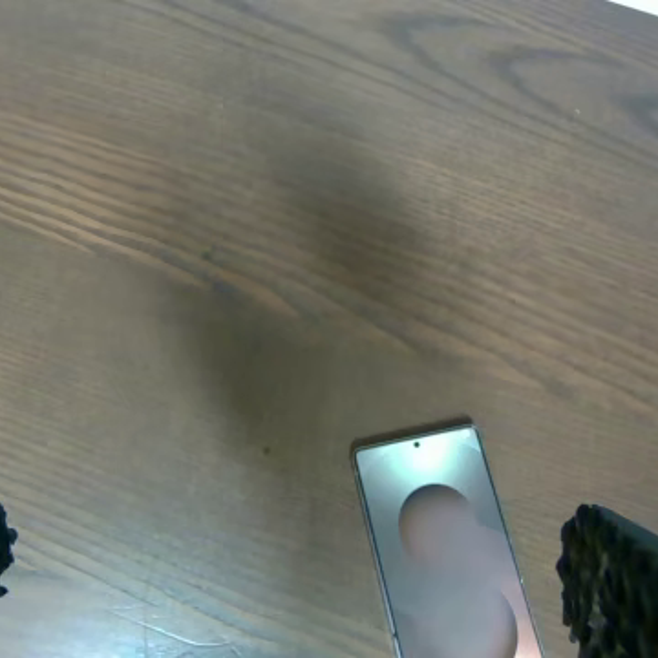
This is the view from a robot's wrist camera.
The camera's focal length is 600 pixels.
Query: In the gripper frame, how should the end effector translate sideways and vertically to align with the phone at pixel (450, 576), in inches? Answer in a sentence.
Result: The in-plane displacement from the gripper axis to the phone at pixel (450, 576) amounts to 4 in right and 8 in down.
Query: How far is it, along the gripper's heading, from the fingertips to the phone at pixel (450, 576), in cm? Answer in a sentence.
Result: For the fingertips to be even with the phone at pixel (450, 576), the arm must advance 17 cm.
